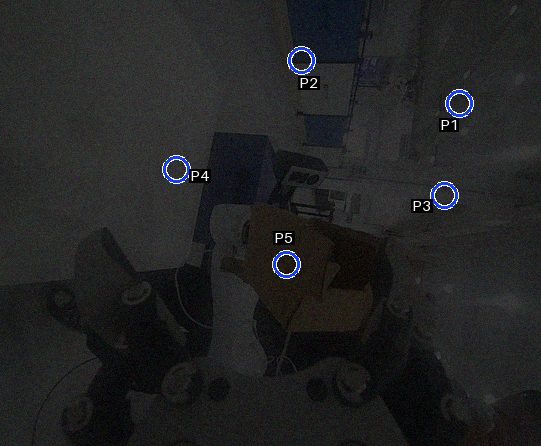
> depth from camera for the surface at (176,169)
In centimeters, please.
60 cm
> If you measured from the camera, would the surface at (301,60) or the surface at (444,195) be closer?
The surface at (301,60)
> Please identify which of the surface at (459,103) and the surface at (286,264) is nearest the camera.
The surface at (286,264)
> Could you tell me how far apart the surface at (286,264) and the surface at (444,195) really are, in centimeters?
690 cm
